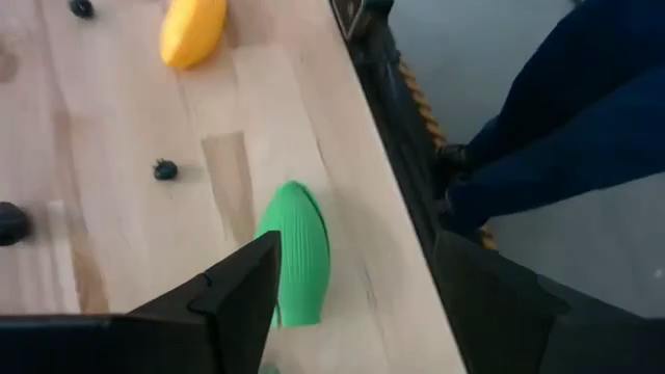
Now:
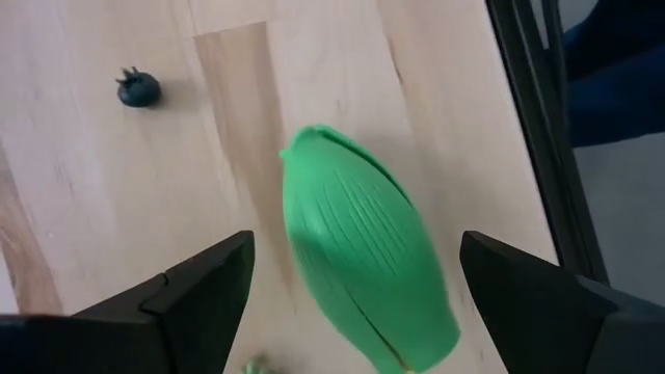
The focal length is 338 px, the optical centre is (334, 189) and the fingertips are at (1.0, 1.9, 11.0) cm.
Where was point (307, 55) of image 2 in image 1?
[267, 149]
